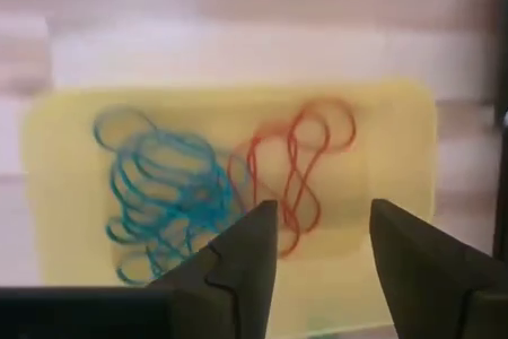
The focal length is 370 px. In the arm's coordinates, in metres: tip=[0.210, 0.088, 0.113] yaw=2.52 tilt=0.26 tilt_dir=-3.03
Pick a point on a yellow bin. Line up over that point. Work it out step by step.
Yellow bin: pixel (62, 138)
Spot straight below the gripper: (266, 142)
Gap right in the picture ≈ -0.118 m
Gap up in the picture ≈ 0.005 m
Picture right, in the arm's axes = (cos(yaw), sin(yaw)) = (cos(2.52), sin(2.52)) = (-0.813, 0.582)
Picture up, in the arm's axes = (-sin(yaw), cos(yaw)) = (-0.582, -0.813)
Move = gap right × picture right + gap up × picture up = -0.118 × (-0.813, 0.582) + 0.005 × (-0.582, -0.813) = (0.093, -0.073) m
Goal = tip + move = (0.210, 0.088) + (0.093, -0.073) = (0.303, 0.015) m
Length of the move = √(0.093² + (-0.073)²) = 0.118 m
Lined up before moving (within 0.02 m)? 0.118 ≥ 0.02, so no
